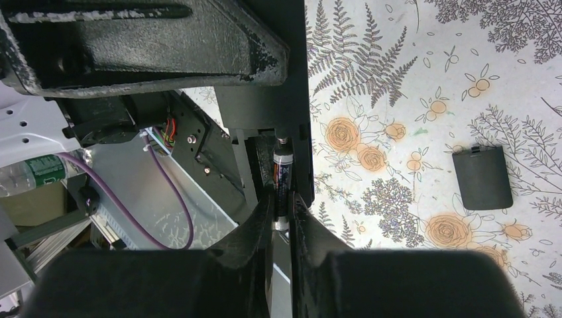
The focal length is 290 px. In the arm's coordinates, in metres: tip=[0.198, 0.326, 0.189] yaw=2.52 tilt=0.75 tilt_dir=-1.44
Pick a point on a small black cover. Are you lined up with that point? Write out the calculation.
Small black cover: pixel (482, 178)
Spot straight below the gripper: (282, 197)
Offset right in the image ≈ 0.097 m
Offset up in the image ≈ -0.035 m (as if seen from straight overhead; perspective puts the point's pixel above the landing spot)
Image right, in the arm's axes = (cos(yaw), sin(yaw)) = (cos(2.52), sin(2.52)) = (-0.813, 0.582)
Image up, in the arm's axes = (-sin(yaw), cos(yaw)) = (-0.582, -0.813)
Move = offset right · image right + offset up · image up = 0.097 · (-0.813, 0.582) + (-0.035) · (-0.582, -0.813) = (-0.058, 0.085) m
New position = tip + move = (0.198, 0.326) + (-0.058, 0.085) = (0.140, 0.411) m
Distance to move = √((-0.058)² + 0.085²) = 0.103 m
Lined up (within 0.02 m)? 0.103 ≥ 0.02, so no
